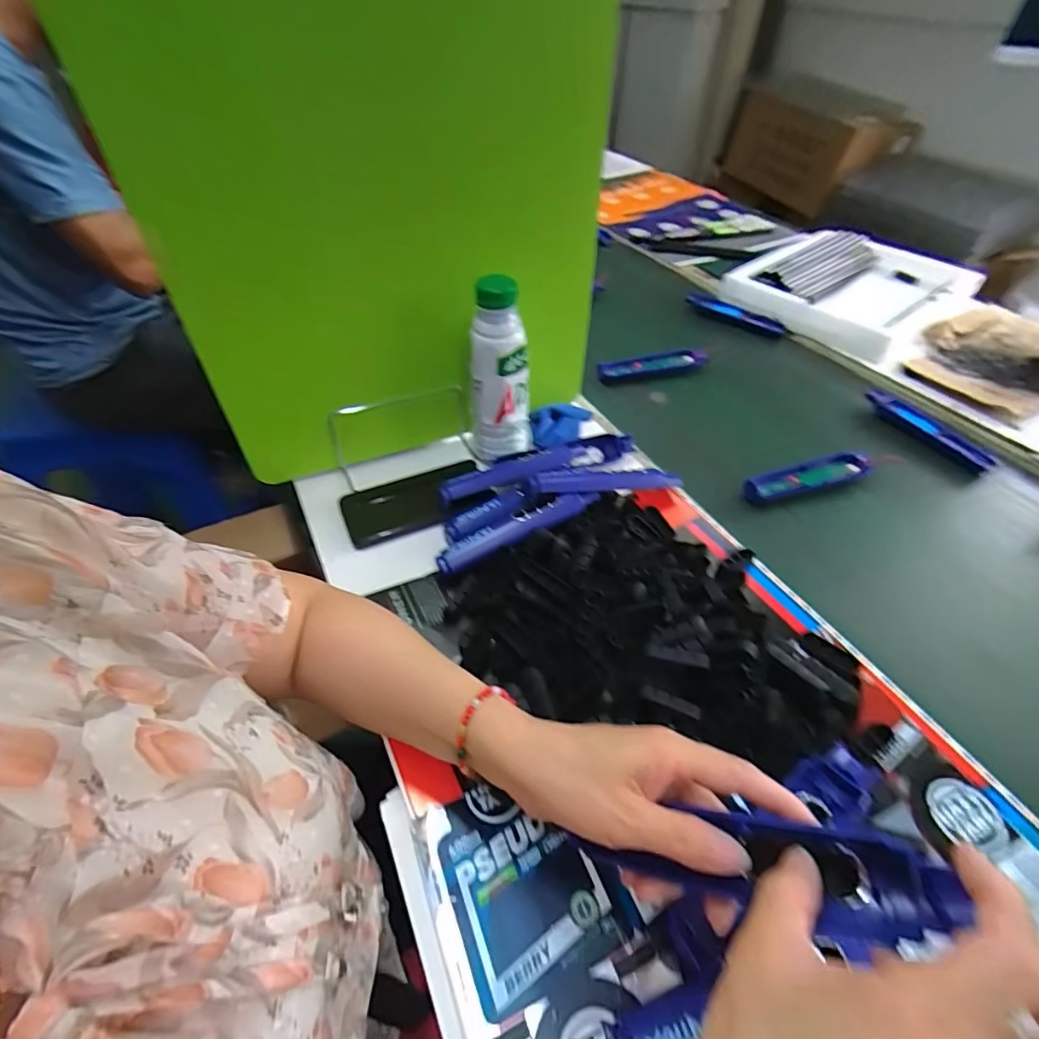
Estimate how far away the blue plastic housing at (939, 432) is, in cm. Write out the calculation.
Edge pixels: (866, 393), (991, 469)
Real size: about 19.1 cm
Apparent size = sqrt((991 - 866)^2 + (469 - 393)^2) = 146 px
Focal length: about 510 px
Depth = focal length * real size / apparent size = 510 * 19.1 / 146 = 66.7 cm
